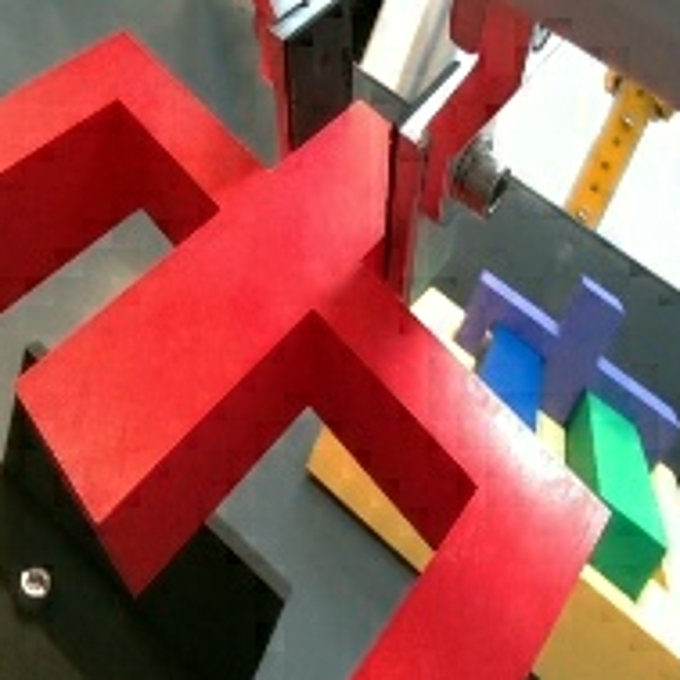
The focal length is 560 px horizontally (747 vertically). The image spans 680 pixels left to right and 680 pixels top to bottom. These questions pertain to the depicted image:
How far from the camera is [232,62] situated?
632mm

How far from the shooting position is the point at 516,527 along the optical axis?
0.326 ft

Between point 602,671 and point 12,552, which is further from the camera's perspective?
point 602,671

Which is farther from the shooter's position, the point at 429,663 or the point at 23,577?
the point at 23,577

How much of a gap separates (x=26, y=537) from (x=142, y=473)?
0.138 metres

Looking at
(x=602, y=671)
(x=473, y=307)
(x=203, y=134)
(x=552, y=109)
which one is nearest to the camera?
(x=203, y=134)

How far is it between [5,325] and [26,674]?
0.163 m

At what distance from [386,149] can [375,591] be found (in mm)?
195

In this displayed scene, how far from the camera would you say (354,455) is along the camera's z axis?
5.15 inches

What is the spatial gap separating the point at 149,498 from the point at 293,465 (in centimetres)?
22.6

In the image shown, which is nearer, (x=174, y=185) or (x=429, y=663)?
(x=429, y=663)

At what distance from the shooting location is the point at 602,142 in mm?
555

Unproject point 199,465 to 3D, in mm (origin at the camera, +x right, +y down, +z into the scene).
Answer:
(-27, 19, 110)

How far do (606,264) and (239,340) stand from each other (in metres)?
0.502

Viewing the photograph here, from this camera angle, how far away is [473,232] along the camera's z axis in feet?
1.836

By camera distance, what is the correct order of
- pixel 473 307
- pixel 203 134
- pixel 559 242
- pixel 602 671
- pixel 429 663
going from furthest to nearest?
pixel 559 242
pixel 473 307
pixel 602 671
pixel 203 134
pixel 429 663

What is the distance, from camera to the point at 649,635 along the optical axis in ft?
0.882

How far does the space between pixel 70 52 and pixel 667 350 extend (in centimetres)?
54.8

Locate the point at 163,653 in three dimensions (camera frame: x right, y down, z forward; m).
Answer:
(-0.063, 0.084, 0.199)

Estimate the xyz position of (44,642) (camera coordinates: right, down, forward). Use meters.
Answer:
(-0.096, 0.074, 0.181)

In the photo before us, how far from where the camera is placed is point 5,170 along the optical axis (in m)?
0.131

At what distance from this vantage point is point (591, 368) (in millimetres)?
402

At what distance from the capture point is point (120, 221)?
16.4cm
